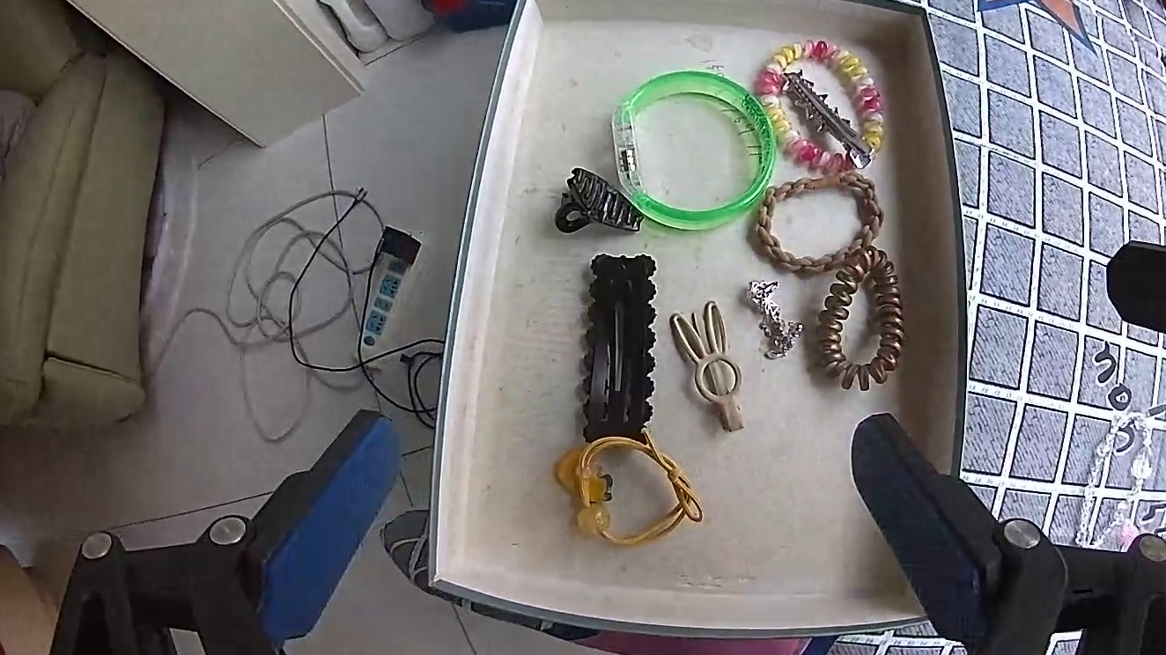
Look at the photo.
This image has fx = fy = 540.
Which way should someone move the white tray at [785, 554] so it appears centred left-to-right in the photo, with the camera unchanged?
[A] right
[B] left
B
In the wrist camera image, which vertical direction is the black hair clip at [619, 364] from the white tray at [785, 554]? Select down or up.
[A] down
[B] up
B
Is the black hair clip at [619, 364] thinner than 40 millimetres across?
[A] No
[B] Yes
B
